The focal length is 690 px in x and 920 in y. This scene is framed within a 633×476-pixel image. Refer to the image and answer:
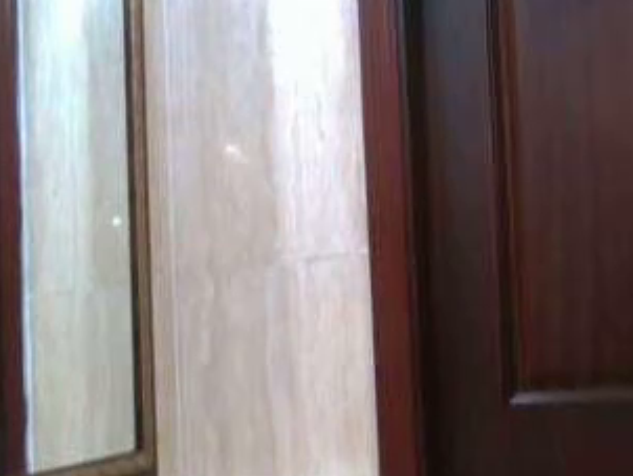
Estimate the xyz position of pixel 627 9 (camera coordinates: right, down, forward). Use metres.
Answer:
(0.508, -0.277, 1.121)

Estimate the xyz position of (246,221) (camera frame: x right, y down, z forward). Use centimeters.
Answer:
(-12.8, -2.0, 125.2)

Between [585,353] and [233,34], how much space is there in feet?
2.499

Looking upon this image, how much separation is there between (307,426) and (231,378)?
6.38 inches

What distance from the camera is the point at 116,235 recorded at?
136.1cm

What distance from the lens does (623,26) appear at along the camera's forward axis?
3.674ft

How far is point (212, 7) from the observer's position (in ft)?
4.353

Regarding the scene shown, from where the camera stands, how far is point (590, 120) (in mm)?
1127

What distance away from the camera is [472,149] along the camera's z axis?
1.196m

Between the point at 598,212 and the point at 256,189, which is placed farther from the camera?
the point at 256,189

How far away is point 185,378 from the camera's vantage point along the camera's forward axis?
1.261 metres

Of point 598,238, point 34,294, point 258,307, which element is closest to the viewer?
point 598,238

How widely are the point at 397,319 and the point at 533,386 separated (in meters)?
0.252

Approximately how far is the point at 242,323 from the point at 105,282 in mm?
311

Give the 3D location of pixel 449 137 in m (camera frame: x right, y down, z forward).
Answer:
(0.235, -0.131, 1.213)

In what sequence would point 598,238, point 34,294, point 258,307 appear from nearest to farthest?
point 598,238
point 258,307
point 34,294

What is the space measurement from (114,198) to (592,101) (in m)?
0.896

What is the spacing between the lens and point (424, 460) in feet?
3.530

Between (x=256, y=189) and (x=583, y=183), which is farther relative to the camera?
(x=256, y=189)

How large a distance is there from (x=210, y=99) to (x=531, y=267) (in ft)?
2.069

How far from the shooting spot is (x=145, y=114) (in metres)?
1.223

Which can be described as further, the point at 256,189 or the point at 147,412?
the point at 256,189

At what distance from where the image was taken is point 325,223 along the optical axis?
1.192 m
